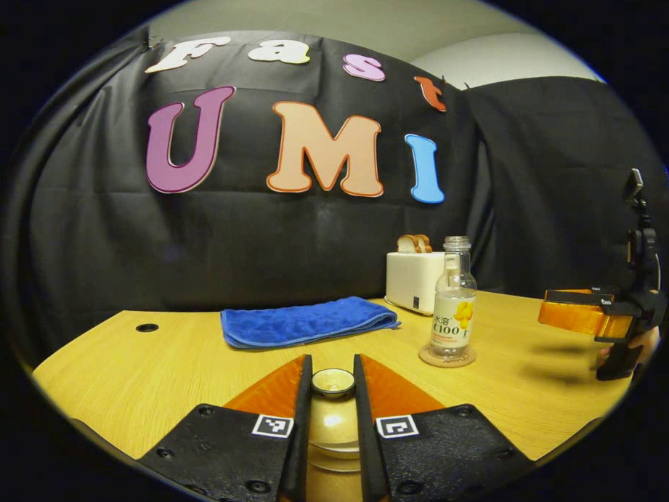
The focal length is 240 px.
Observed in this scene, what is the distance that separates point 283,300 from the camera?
1.910 ft

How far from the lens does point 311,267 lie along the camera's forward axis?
0.607 metres

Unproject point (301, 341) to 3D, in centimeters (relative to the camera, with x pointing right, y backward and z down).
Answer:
(-5.4, -35.0, 16.7)

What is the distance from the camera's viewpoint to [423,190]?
73.9cm

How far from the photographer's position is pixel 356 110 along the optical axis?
0.633 m

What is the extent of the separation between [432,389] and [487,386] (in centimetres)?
6.9

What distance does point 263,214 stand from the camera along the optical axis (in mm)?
554

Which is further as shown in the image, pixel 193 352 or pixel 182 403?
pixel 193 352

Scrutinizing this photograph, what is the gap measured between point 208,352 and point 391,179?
70.6cm

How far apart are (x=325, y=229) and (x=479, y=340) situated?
470 millimetres

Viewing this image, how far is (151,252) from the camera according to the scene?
0.447m

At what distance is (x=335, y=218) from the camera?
2.057 ft

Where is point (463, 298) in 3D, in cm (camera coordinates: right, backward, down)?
(16.6, -26.1, 6.8)

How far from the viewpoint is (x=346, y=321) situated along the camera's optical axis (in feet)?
1.360

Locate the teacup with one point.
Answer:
[334,426]

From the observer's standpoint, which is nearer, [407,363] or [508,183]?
[407,363]

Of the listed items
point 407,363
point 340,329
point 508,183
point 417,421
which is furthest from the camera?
point 508,183

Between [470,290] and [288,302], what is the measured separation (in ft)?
1.482
